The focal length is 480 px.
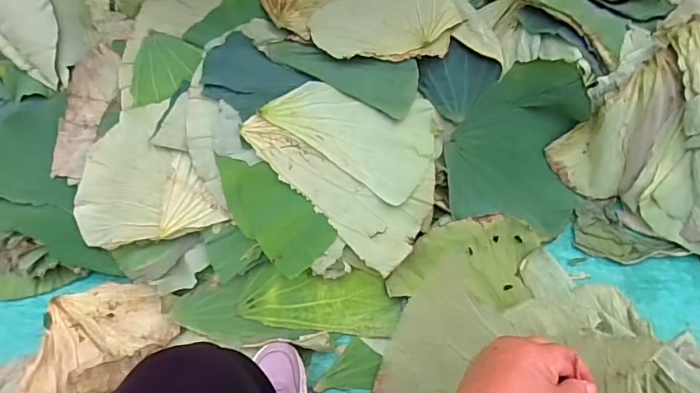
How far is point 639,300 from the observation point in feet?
2.584

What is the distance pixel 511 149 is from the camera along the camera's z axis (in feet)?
2.933

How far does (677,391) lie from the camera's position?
2.082 feet

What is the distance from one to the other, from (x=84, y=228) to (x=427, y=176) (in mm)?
570

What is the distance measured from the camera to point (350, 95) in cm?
85.2

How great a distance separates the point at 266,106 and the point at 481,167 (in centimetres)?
40.5

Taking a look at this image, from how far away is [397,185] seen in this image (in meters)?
0.800

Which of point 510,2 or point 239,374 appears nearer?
point 239,374

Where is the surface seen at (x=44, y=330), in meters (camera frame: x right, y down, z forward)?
(-0.480, 0.211, 0.758)

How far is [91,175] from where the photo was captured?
78.7cm

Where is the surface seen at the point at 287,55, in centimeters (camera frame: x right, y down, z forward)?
(-11.3, -25.6, 88.2)

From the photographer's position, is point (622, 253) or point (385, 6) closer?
point (622, 253)

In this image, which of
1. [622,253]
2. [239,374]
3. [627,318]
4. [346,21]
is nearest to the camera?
[239,374]

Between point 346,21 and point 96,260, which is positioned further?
point 346,21

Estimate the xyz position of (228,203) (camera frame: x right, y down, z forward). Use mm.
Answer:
(-195, 12, 780)

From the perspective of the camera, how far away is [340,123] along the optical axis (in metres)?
0.823

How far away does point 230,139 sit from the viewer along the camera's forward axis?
0.791 meters

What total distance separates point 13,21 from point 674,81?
1.174 meters

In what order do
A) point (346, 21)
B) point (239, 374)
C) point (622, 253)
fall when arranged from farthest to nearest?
point (346, 21), point (622, 253), point (239, 374)

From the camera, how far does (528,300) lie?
746 millimetres

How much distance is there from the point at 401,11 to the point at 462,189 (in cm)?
38.5

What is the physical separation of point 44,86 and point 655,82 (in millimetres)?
1080

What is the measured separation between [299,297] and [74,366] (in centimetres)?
35.2
